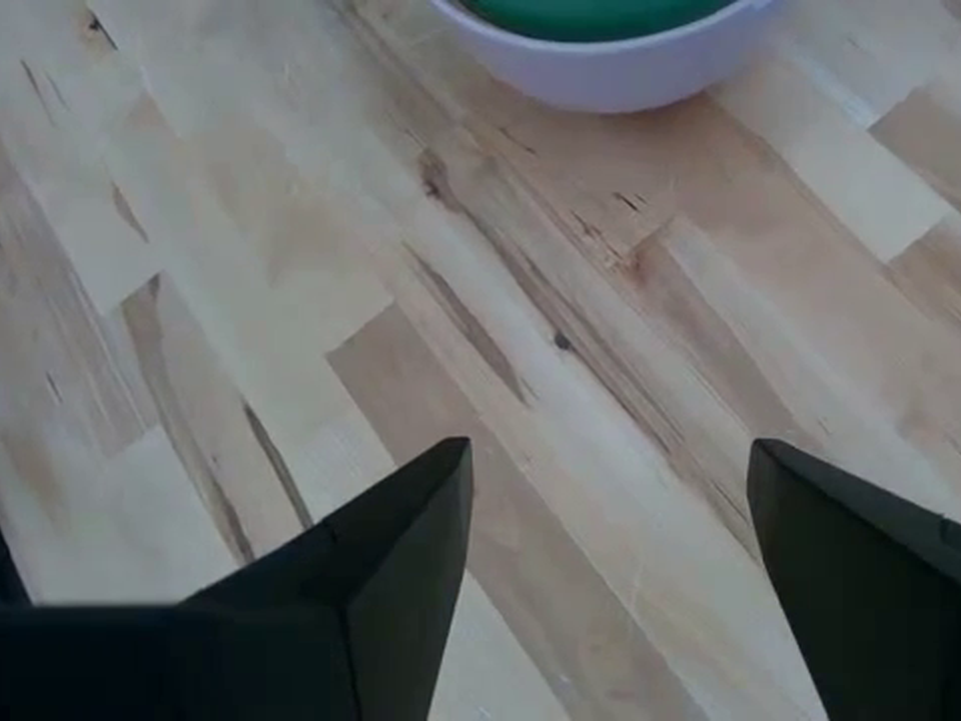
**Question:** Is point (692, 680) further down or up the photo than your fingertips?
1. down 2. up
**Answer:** 1. down

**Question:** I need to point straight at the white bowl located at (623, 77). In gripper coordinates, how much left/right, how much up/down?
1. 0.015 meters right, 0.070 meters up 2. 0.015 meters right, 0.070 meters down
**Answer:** 1. 0.015 meters right, 0.070 meters up

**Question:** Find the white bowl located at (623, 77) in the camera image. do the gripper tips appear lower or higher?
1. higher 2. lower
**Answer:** 2. lower

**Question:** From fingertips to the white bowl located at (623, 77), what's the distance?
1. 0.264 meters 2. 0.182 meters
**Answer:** 2. 0.182 meters

